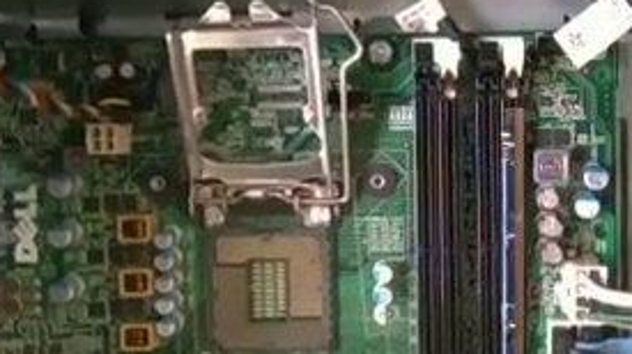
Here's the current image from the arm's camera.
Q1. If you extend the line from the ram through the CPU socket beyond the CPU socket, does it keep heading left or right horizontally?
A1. left

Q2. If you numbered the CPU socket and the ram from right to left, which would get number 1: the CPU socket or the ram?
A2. the ram

